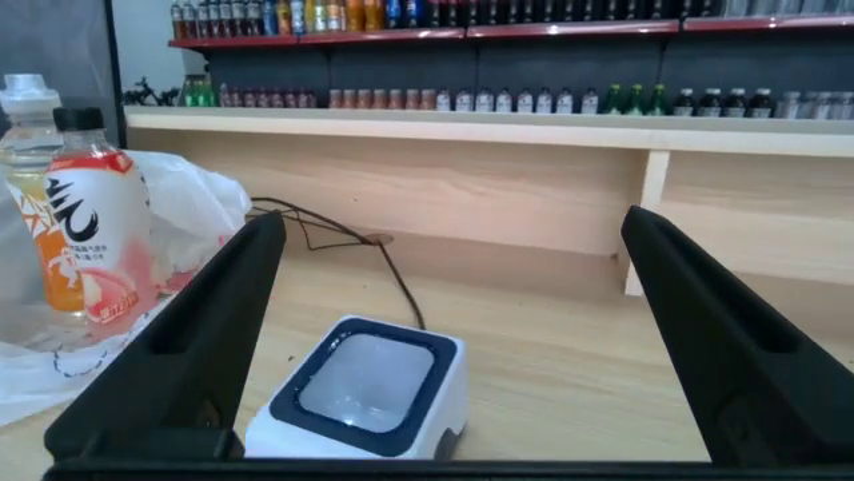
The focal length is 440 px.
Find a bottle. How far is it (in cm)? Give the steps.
Pixel: (31, 142)
Opposite edges: (23, 76), (51, 306)
Apparent size = sqrt((51 - 23)^2 + (306 - 76)^2) = 232 px
True size: about 21.5 cm
Distance from the camera = focal length * true size / apparent size = 440 * 21.5 / 232 = 40.8 cm
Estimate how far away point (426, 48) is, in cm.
201.7
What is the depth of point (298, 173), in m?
0.691
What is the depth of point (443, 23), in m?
1.842
